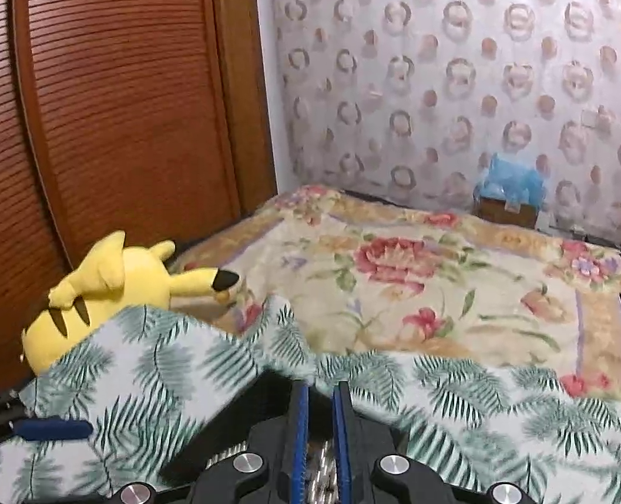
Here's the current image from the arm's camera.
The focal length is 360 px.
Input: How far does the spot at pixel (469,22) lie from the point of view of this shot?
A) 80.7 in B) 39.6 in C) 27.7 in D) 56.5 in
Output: D) 56.5 in
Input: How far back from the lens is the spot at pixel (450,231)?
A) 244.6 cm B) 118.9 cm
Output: B) 118.9 cm
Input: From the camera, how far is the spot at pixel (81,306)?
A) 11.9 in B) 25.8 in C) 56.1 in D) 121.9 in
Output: B) 25.8 in
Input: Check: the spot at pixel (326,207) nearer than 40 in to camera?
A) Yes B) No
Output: B) No
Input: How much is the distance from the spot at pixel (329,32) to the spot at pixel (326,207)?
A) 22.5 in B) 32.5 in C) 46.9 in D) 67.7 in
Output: C) 46.9 in
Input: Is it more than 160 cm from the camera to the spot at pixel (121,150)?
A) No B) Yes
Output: A) No
